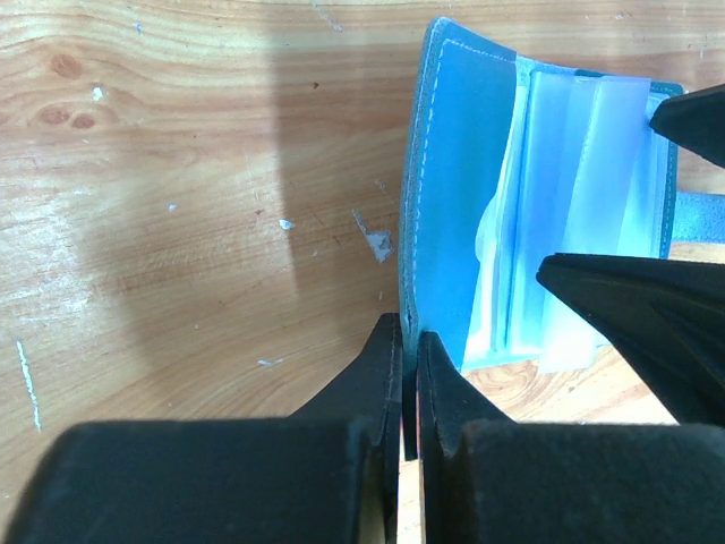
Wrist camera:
depth to pixel column 587, row 212:
6.4in
depth to pixel column 280, row 367:
5.7in
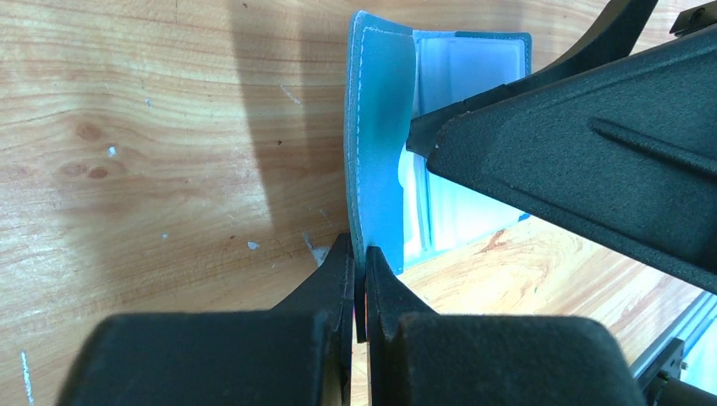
depth to pixel column 376, row 200:
5.2in
depth to pixel column 243, row 288:
5.2in
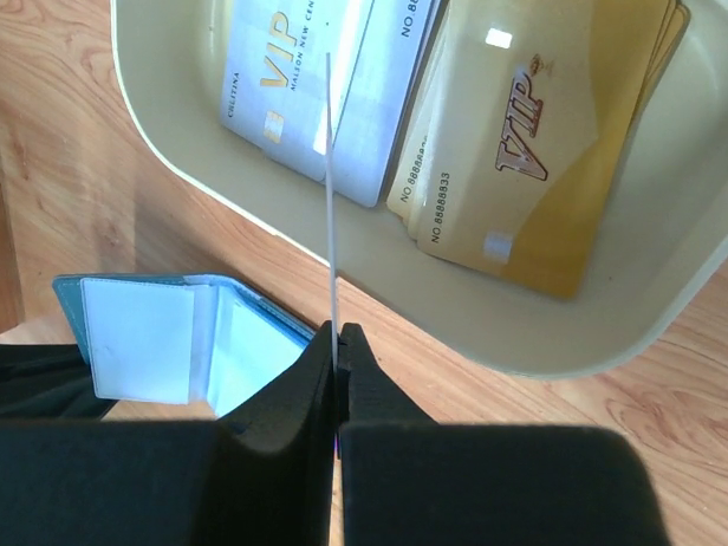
depth to pixel column 343, row 318:
9.0in
depth to pixel column 421, row 392:
8.7in
